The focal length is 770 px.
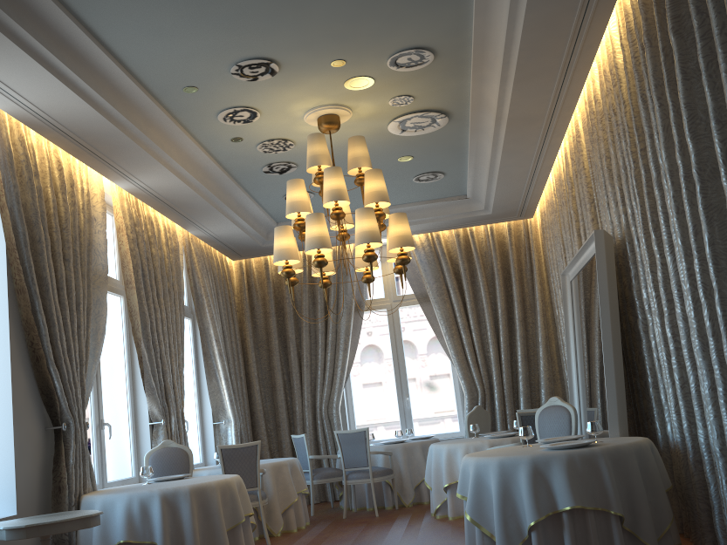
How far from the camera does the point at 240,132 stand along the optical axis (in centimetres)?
814

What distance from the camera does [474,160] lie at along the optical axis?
9.88 metres

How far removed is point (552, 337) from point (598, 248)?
5.66m

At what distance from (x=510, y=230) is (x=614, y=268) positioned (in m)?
5.66

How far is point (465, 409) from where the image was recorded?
11.9 meters

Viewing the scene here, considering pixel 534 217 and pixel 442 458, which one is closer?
pixel 442 458

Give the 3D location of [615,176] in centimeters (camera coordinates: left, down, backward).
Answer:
(-224, -85, -699)

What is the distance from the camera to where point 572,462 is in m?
5.52

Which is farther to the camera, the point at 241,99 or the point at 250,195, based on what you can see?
the point at 250,195

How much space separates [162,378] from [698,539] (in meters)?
5.94

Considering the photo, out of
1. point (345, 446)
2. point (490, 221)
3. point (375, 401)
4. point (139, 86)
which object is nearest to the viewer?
point (139, 86)

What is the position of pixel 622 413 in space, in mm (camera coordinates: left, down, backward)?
(-2193, 1199, -6597)

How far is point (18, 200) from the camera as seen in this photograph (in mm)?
6544

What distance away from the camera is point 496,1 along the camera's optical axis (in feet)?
19.8

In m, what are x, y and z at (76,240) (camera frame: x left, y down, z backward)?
(2.80, -0.32, -7.49)

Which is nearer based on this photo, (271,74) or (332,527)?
(271,74)

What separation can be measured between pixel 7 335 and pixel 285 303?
652 cm

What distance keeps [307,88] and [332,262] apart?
6.11ft

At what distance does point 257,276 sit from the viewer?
1303 centimetres

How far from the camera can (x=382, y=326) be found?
19353 millimetres

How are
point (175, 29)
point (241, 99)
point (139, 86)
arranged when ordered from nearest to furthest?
1. point (175, 29)
2. point (139, 86)
3. point (241, 99)

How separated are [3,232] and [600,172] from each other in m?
5.47

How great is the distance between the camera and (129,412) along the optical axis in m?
8.95
